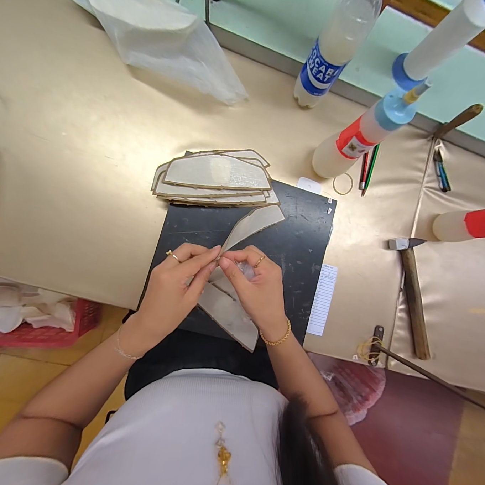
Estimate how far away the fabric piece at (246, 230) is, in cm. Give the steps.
Edges: (220, 251), (283, 216)
Real size ≈ 12.0 cm
Apparent size = √((283 − 220)² + (251 − 216)²) = 72 px
Focal length ≈ 210 px
Distance from the camera = focal length × real size ÷ apparent size = 210 × 12.0 ÷ 72 = 35.0 cm
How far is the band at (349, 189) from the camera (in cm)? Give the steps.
Edges: (344, 173), (344, 195)
Real size ≈ 4.7 cm
Apparent size = 195 − 173 = 22 px
Distance from the camera = focal length × real size ÷ apparent size = 210 × 4.7 ÷ 22 = 44.9 cm
